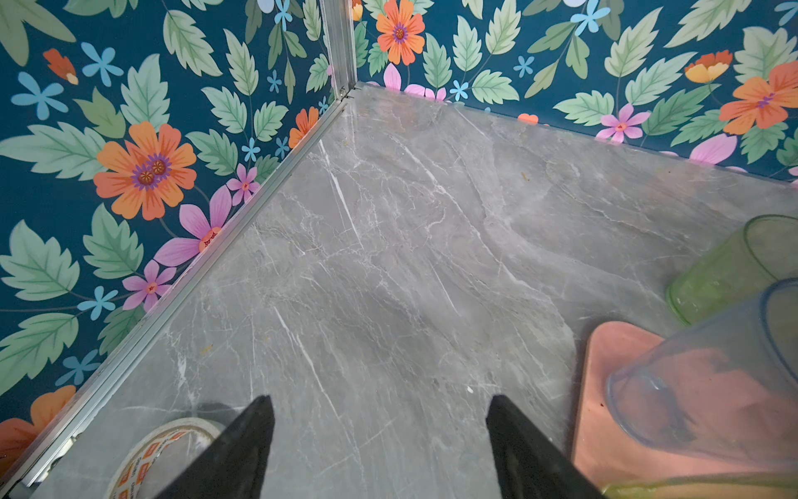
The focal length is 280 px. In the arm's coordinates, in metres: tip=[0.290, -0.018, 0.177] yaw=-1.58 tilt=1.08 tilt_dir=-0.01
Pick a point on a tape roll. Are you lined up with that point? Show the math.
Tape roll: pixel (134, 460)
Where the gripper would land if it went straight down: (379, 443)
Gap right in the image ≈ -0.185 m
Gap up in the image ≈ -0.010 m
Image right, in the arm's axes = (cos(yaw), sin(yaw)) = (cos(-1.58), sin(-1.58)) = (-0.009, -1.000)
Image up, in the arm's axes = (-sin(yaw), cos(yaw)) = (1.000, -0.009)
Move = gap right × image right + gap up × image up = -0.185 × (-0.009, -1.000) + (-0.010) × (1.000, -0.009) = (-0.008, 0.185) m
Target = tip + move = (0.290, -0.018) + (-0.008, 0.185) = (0.282, 0.167) m
Length of the move = √((-0.008)² + 0.185²) = 0.185 m
Lined up (within 0.02 m)? 0.185 ≥ 0.02, so no
